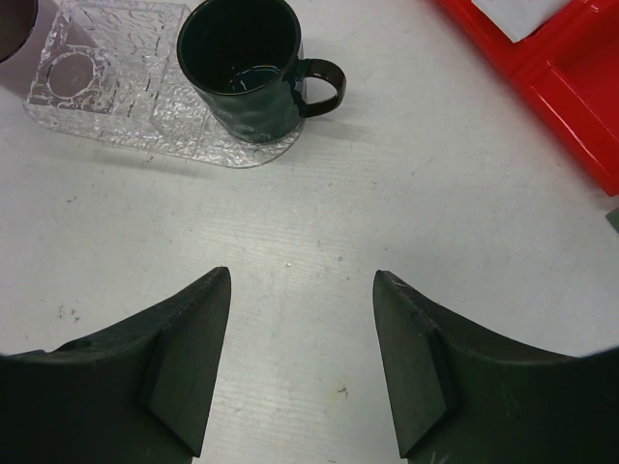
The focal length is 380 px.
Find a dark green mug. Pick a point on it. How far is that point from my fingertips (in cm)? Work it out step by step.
Where the fingertips would meet: at (300, 278), depth ≈ 14.9 cm
Dark green mug: at (239, 48), depth ≈ 31.8 cm
Ahead = object depth − fingertip depth = 31.8 − 14.9 = 16.9 cm
Right of the fingertips ≈ -5.4 cm
Down from the fingertips ≈ -17.2 cm
Total distance = √(ahead² + right² + down²) = √(16.9² + (-5.4)² + (-17.2)²) = 24.7 cm
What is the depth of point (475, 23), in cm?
30.9
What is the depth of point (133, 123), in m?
0.270
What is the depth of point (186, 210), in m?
0.334
